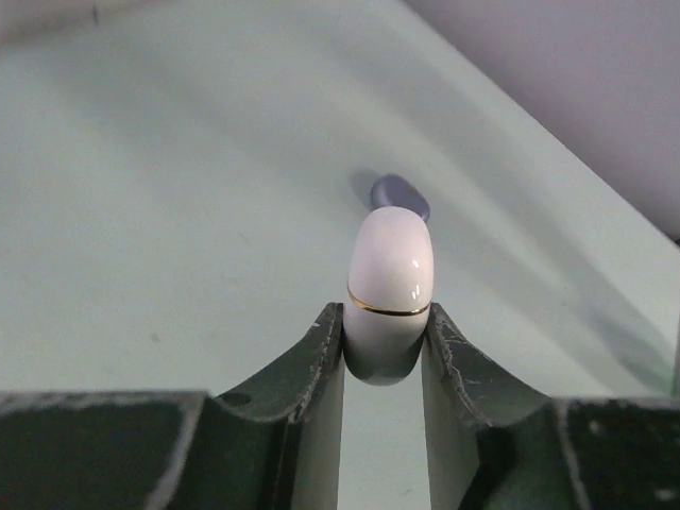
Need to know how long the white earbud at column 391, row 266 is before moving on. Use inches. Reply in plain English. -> About 1.9 in, I think.
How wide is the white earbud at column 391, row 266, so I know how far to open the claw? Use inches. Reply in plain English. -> I'd estimate 0.8 in.
